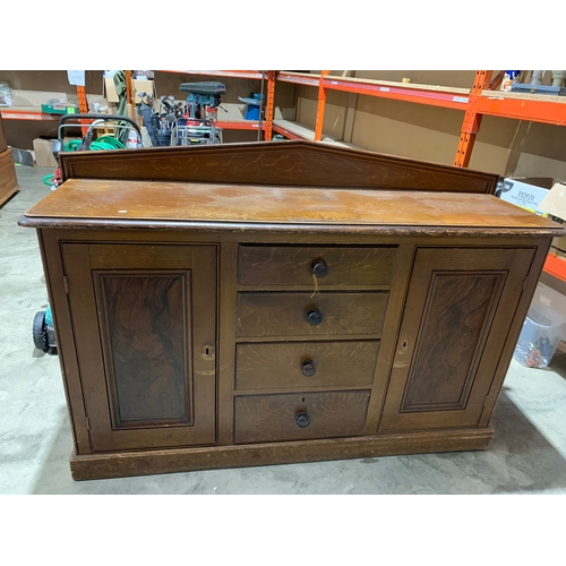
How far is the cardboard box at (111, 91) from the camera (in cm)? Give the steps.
Endpoints: (105, 77), (113, 103)
True size ≈ 26.7 cm
Apparent size = √((113 − 105)² + (103 − 77)²) = 27 px
Focal length ≈ 430 px
Distance = focal length × true size / apparent size = 430 × 26.7 / 27 = 425.2 cm
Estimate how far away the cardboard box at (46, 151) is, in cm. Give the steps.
Endpoints: (44, 139), (44, 167)
True size ≈ 31.4 cm
Apparent size = 167 − 139 = 28 px
Distance = focal length × true size / apparent size = 430 × 31.4 / 28 = 482.2 cm
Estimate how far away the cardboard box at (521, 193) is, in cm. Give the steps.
Endpoints: (496, 187), (551, 187)
True size ≈ 23.2 cm
Apparent size = 551 − 496 = 55 px
Distance = focal length × true size / apparent size = 430 × 23.2 / 55 = 181.4 cm
